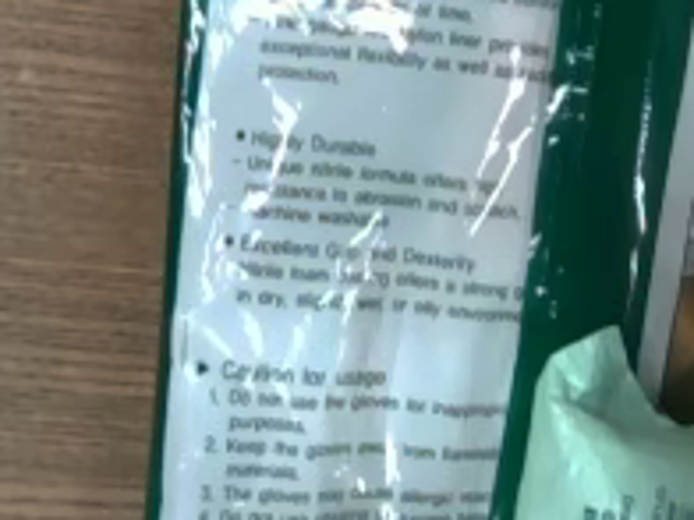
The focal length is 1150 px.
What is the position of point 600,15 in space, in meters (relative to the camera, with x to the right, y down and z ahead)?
(0.037, -0.036, 0.164)

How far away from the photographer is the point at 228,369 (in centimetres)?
16.7

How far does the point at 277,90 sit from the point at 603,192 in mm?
50

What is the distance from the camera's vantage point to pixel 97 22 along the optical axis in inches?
6.87

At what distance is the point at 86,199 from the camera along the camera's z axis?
17.7cm

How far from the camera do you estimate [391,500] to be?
17.2cm

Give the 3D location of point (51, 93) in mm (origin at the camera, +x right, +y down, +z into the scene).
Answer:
(-44, -25, 175)

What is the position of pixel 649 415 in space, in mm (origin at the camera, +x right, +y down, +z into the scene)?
(41, 21, 153)

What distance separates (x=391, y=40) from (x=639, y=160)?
41 millimetres

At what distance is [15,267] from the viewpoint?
17.8 centimetres

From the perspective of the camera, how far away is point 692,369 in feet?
0.569

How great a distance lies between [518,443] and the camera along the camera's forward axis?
17.2cm

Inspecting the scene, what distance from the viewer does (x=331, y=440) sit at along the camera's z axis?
0.556ft

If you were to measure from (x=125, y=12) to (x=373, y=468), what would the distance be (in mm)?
77

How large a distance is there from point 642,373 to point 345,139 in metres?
0.058

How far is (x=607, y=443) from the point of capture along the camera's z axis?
142 millimetres

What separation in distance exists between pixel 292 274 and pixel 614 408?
4.9cm
